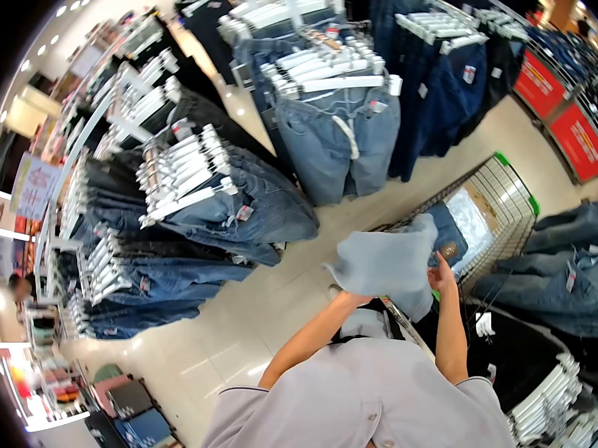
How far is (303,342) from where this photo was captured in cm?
38.7

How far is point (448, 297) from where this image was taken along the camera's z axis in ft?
1.584

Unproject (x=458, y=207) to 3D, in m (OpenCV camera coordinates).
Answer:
(0.808, -0.099, 0.963)

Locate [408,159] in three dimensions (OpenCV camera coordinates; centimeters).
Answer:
(67.0, -41.7, 126.8)

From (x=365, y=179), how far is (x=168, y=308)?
4.882 ft

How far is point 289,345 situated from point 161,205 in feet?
1.561

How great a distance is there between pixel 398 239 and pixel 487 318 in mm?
735

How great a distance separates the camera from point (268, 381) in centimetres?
35.7

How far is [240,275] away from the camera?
151.9 cm

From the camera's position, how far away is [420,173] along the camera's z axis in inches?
58.46

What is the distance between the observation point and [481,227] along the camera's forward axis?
92.3 cm

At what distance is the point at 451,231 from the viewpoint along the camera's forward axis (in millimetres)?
871

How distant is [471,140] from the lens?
1.360m

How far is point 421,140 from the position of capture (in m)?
1.097

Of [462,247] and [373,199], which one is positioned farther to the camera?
[373,199]

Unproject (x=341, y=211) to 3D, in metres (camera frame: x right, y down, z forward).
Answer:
(0.292, -0.091, 1.580)

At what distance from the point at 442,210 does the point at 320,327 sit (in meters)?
0.856

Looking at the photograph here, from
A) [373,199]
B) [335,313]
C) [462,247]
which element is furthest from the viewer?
[373,199]

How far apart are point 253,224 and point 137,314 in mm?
924

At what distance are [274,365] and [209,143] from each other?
0.550m

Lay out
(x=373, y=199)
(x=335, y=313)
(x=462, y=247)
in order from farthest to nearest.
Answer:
(x=373, y=199)
(x=462, y=247)
(x=335, y=313)
